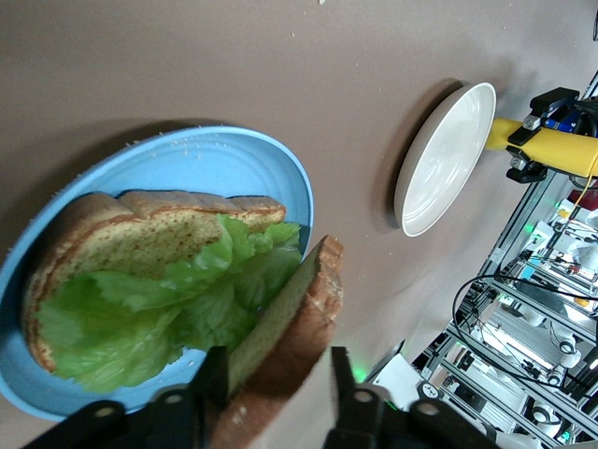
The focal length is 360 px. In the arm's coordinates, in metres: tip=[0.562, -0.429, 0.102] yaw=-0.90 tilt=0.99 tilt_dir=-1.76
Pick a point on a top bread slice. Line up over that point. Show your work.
Top bread slice: at (285, 323)
Going straight down, the gripper lands at: (240, 327)
Gap right in the image ≈ 0.002 m
Gap up in the image ≈ 0.039 m
Image right, in the arm's axes = (cos(yaw), sin(yaw)) = (cos(-0.90), sin(-0.90)) = (0.622, -0.783)
Image up, in the arm's axes = (-sin(yaw), cos(yaw)) = (0.783, 0.622)
Move = gap right × image right + gap up × image up = 0.002 × (0.622, -0.783) + 0.039 × (0.783, 0.622) = (0.032, 0.023) m
Target = tip + move = (0.562, -0.429) + (0.032, 0.023) = (0.594, -0.406) m
Length of the move = √(0.032² + 0.023²) = 0.039 m
Lined up before moving (within 0.02 m)? 0.039 ≥ 0.02, so no
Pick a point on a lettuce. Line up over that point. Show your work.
Lettuce: at (178, 309)
Going straight down, the gripper lands at: (240, 327)
Gap right in the image ≈ -0.015 m
Gap up in the image ≈ -0.005 m, ignoring height (the point only appears above the landing spot because of the viewpoint)
Image right, in the arm's axes = (cos(yaw), sin(yaw)) = (cos(-0.90), sin(-0.90)) = (0.622, -0.783)
Image up, in the arm's axes = (-sin(yaw), cos(yaw)) = (0.783, 0.622)
Move = gap right × image right + gap up × image up = -0.015 × (0.622, -0.783) + (-0.005) × (0.783, 0.622) = (-0.013, 0.009) m
Target = tip + move = (0.562, -0.429) + (-0.013, 0.009) = (0.549, -0.420) m
Length of the move = √((-0.013)² + 0.009²) = 0.016 m
Lined up before moving (within 0.02 m)? 0.016 < 0.02, so yes
